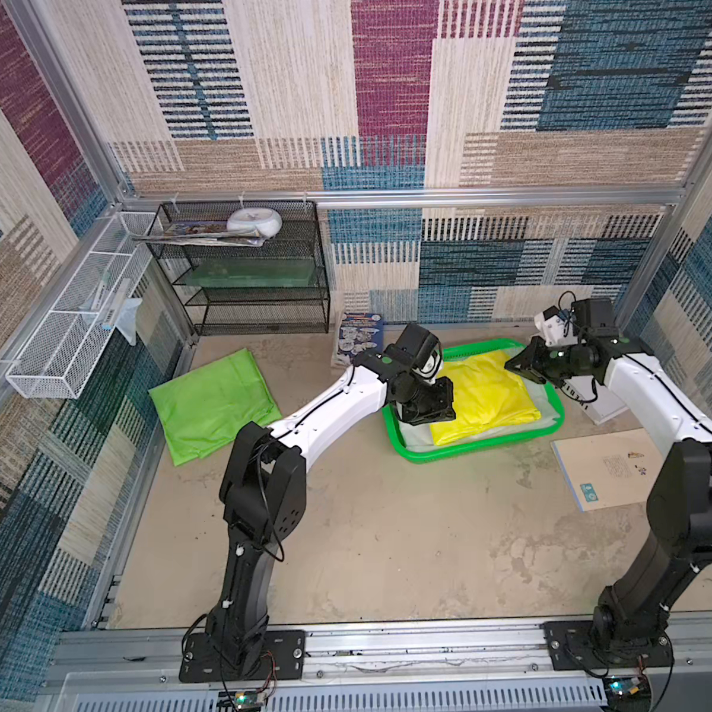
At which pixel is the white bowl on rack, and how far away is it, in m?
(266, 222), 0.901 m
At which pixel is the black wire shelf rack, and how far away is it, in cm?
(250, 267), 108.4 cm
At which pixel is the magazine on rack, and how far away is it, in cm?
(189, 232), 93.9 cm
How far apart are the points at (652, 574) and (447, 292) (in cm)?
79.1
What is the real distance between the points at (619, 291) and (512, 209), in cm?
40.9
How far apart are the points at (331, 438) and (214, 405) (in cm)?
55.8
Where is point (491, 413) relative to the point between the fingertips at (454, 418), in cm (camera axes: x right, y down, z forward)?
8.5, -0.4, 5.2
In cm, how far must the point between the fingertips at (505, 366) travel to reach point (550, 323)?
12.1
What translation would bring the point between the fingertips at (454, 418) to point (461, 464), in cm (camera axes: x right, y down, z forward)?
3.0, 10.9, 9.0
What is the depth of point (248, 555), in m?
0.562
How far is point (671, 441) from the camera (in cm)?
51.9
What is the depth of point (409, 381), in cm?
69.4
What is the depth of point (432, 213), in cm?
101.3
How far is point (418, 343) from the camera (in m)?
0.720
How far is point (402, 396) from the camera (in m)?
0.702
